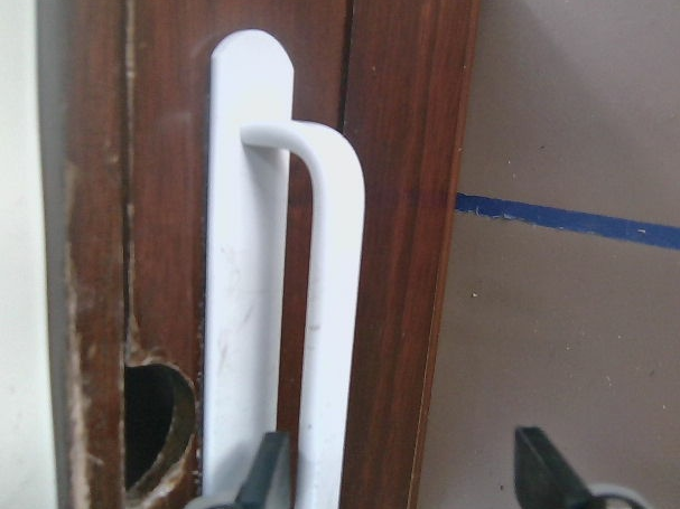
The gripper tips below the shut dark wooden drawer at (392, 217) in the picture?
Yep.
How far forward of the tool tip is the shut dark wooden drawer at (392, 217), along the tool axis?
About 70 mm, forward only.
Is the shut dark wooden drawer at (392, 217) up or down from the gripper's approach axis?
Go up.
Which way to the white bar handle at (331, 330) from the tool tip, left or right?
From what I can see, left.
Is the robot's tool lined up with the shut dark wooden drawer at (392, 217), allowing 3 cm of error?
nope
